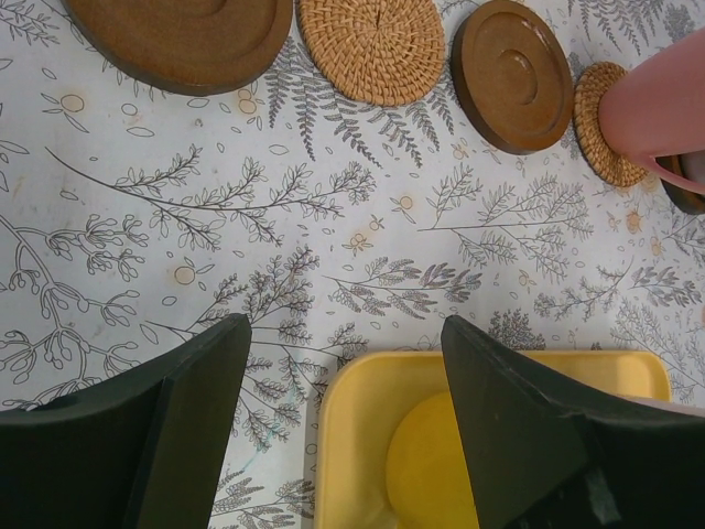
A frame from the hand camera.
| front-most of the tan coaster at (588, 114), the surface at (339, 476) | The surface at (339, 476). |
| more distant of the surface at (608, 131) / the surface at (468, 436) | The surface at (608, 131). |
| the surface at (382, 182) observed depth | 255 millimetres. |
